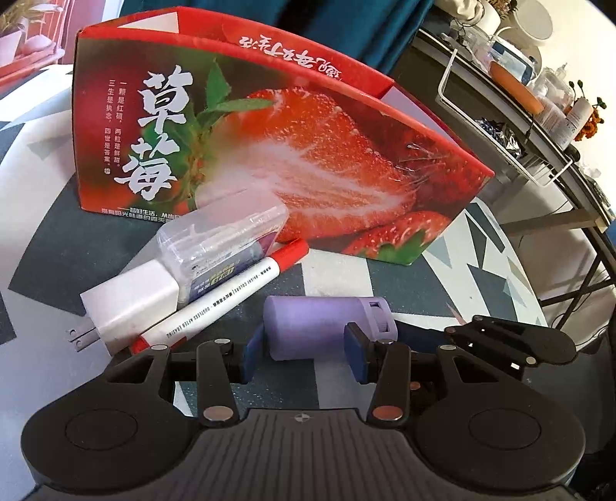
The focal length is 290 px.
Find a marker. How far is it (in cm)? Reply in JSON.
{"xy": [187, 322], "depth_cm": 13.7}
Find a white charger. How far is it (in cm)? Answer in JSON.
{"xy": [129, 303], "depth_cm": 11.0}
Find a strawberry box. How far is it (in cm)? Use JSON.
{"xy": [193, 106], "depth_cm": 12.5}
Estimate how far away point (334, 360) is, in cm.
17.9
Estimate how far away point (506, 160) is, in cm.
52.3
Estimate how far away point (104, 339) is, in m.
0.101
